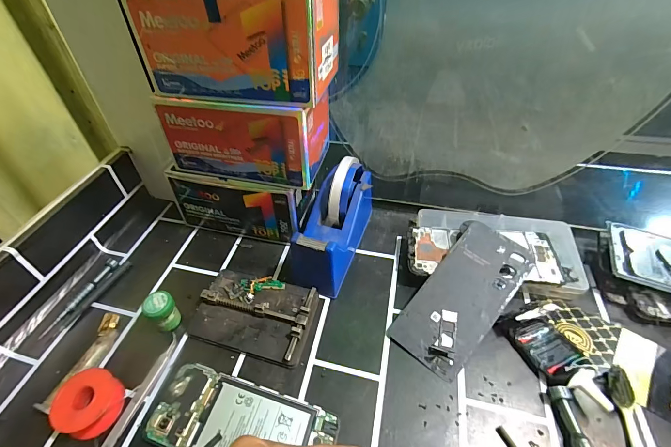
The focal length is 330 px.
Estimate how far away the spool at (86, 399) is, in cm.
31.5
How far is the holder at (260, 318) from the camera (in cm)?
37.2
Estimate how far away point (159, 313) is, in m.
0.357
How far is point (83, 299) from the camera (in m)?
0.404
